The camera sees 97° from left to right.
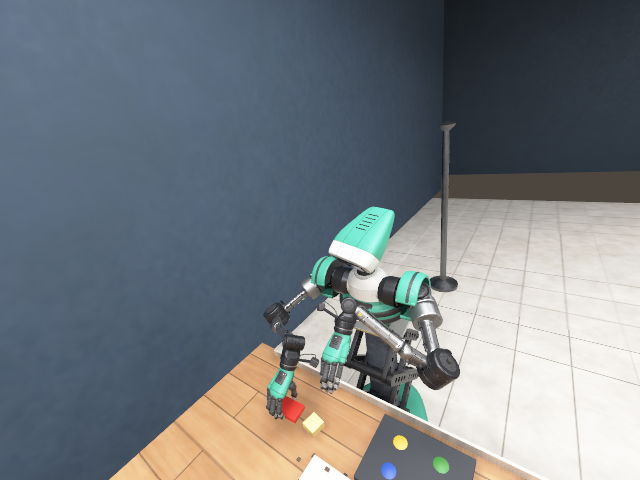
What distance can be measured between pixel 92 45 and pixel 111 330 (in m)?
1.411

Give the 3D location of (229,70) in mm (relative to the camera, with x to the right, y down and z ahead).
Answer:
(-609, -1140, 1905)

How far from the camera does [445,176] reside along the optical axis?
8.657 ft

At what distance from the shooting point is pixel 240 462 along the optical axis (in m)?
0.921

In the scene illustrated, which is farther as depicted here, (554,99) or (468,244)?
(554,99)

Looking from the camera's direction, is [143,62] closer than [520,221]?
Yes

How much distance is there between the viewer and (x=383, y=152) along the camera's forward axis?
3.931m

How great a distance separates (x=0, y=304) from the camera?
118.3 centimetres

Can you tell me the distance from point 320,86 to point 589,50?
20.732 feet

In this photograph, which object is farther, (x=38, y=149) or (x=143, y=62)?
(x=143, y=62)

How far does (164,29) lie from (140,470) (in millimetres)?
2041

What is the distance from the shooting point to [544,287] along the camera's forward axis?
9.256 feet

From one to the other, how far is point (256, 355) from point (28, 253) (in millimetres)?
1091

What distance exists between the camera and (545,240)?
368.5 centimetres

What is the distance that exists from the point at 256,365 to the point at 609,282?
11.242 ft

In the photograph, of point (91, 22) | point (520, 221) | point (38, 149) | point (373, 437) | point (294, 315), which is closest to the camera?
point (373, 437)

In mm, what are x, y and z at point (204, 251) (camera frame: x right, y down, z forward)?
(-778, 77, 1908)

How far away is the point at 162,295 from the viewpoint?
1.717m

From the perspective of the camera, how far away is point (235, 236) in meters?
2.097

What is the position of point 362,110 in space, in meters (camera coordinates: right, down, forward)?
(0.503, -1.532, 3.351)

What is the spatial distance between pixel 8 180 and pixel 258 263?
145.3cm

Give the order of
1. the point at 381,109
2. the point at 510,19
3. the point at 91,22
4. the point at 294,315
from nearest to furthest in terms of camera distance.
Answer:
the point at 91,22, the point at 294,315, the point at 381,109, the point at 510,19

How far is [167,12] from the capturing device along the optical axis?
5.128 feet
